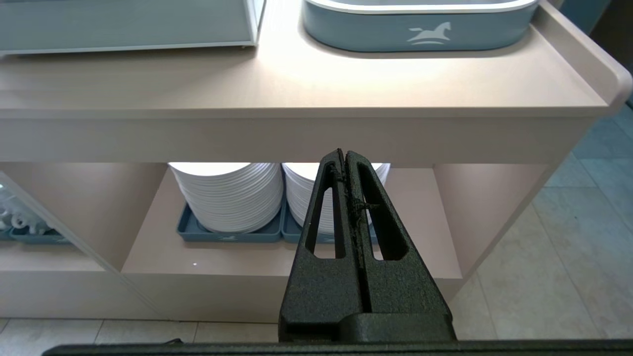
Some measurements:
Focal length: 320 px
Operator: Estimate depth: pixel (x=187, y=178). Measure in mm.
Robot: 670 mm.
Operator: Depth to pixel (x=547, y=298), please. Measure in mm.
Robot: 1124 mm.
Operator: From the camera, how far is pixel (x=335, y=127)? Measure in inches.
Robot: 15.5 in.
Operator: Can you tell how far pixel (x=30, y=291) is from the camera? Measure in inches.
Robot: 35.3 in.
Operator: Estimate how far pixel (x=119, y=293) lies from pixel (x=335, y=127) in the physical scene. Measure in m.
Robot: 0.851 m.
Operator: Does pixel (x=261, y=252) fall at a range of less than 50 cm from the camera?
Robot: No.
